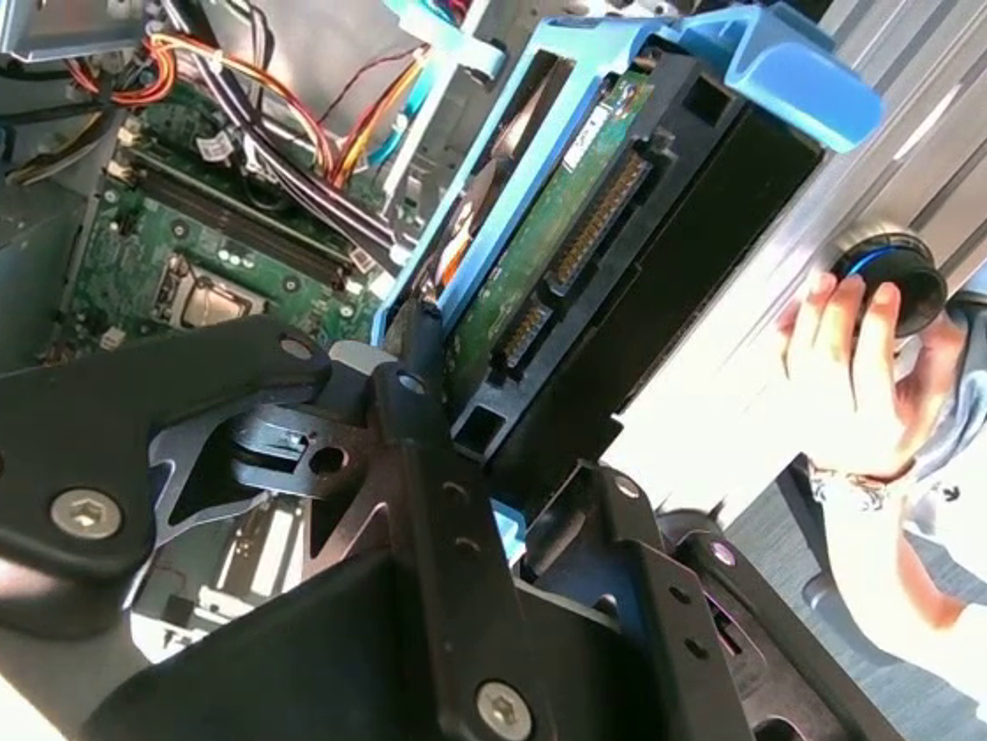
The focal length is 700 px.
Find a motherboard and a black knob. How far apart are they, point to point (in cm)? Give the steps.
Motherboard: at (198, 249), depth ~ 43.3 cm
Black knob: at (897, 281), depth ~ 40.3 cm
Offset in the image plane ~ 41.9 cm
Depth offset = 43.3 - 40.3 = 3.0 cm
Straight-line distance = sqrt(offset in the image plane**2 + depth offset**2) = sqrt(41.9**2 + 3.0**2) = 42.0 cm
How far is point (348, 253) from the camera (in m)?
0.41
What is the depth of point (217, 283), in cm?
44.1
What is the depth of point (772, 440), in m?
0.52
